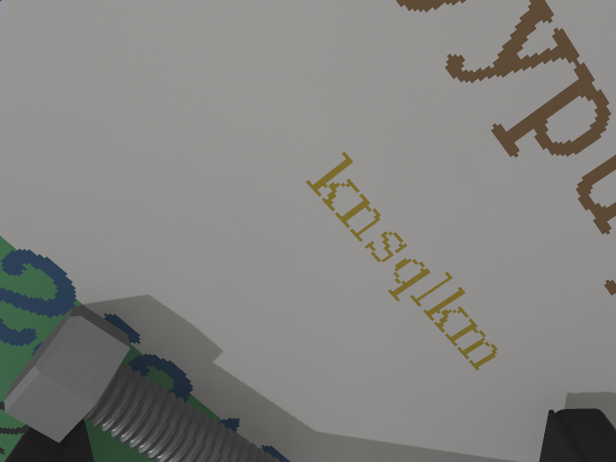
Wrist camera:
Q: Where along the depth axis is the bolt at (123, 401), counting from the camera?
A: 4 inches.
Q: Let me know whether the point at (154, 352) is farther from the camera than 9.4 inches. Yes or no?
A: No.
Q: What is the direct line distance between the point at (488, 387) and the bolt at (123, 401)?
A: Around 3 inches.
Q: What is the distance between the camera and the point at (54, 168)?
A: I'd estimate 4 inches.
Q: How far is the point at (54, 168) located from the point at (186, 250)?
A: My estimate is 1 inch.
